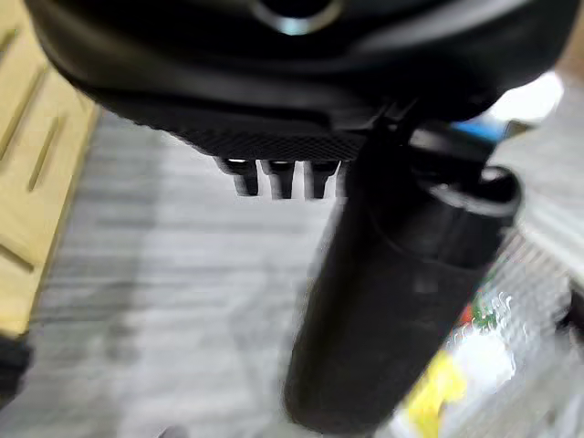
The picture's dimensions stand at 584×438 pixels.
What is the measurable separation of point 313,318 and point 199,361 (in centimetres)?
64.0

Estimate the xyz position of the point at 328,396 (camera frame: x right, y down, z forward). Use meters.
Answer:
(0.006, 0.046, 0.076)

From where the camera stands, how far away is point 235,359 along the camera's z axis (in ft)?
2.042

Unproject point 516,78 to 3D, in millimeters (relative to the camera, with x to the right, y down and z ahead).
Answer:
(34, -25, 45)

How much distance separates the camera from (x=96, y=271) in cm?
63.4

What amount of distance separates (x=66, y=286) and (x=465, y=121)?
79.5cm

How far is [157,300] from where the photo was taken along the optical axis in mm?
638

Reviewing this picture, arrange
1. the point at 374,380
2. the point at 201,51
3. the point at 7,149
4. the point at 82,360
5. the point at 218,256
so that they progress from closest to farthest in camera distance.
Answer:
the point at 201,51 < the point at 374,380 < the point at 7,149 < the point at 82,360 < the point at 218,256

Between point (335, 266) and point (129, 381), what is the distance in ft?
2.236

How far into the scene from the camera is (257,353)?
0.639 meters

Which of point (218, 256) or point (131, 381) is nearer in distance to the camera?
point (131, 381)

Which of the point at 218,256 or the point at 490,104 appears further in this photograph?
the point at 218,256

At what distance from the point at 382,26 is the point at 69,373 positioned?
0.750 metres

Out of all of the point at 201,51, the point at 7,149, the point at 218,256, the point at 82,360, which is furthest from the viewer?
the point at 218,256

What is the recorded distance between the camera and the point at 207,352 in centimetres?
61.4

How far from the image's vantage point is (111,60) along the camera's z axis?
4.4 cm

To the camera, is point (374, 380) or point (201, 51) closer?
point (201, 51)

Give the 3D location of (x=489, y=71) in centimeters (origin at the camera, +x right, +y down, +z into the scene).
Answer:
(2.9, -2.5, 4.3)

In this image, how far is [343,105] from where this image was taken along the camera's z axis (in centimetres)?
4.9

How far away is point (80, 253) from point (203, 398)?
0.433 m

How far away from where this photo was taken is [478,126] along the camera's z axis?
52mm

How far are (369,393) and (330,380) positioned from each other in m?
0.010

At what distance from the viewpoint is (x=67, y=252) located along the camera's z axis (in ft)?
2.084
